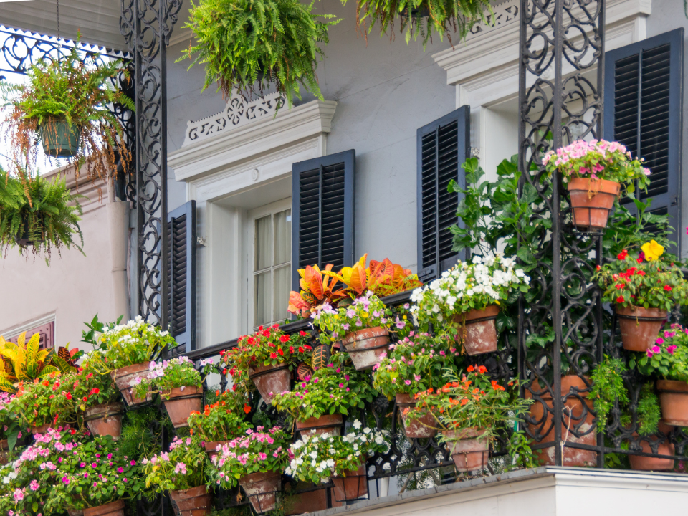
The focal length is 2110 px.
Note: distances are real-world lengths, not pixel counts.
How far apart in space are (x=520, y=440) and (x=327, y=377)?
2.16 m

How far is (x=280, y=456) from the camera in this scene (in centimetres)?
1164

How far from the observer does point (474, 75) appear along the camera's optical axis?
558 inches

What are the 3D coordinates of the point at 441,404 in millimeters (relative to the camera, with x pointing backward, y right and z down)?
(-9649, 447, 670)

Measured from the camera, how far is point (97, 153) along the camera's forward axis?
17.4 meters

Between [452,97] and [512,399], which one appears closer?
[512,399]

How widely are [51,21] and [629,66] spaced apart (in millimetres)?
7709

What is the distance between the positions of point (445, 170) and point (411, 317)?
3.03m

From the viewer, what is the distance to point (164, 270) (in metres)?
14.2

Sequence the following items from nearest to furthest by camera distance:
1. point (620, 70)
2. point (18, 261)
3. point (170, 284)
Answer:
point (620, 70)
point (170, 284)
point (18, 261)

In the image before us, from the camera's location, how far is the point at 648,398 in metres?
9.76

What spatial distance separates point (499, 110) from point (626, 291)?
192 inches

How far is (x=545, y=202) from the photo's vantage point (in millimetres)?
9977

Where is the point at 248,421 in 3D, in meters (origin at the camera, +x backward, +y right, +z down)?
(-12.45, -0.56, 0.97)

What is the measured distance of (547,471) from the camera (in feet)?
28.6

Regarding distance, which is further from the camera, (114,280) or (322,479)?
(114,280)

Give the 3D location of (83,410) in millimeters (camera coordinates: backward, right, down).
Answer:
(-13609, -1681, 982)

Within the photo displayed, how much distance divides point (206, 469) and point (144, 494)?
1.38 meters

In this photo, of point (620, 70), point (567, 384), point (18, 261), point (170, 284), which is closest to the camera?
point (567, 384)

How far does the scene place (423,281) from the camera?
1402 centimetres

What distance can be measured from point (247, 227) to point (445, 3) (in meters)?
7.17

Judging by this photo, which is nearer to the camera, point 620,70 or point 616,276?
point 616,276

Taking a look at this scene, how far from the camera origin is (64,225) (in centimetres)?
1812
